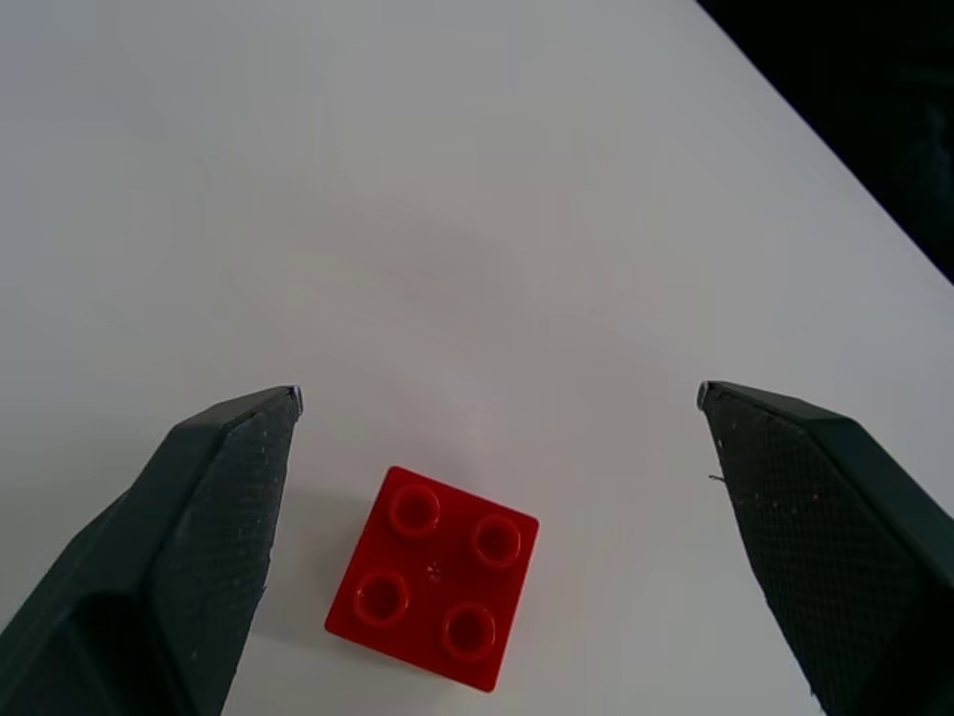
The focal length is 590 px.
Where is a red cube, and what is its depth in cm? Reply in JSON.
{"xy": [428, 592], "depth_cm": 10.5}
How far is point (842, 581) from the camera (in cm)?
6.6
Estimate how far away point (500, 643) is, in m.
0.103
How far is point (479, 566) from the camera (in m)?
0.108
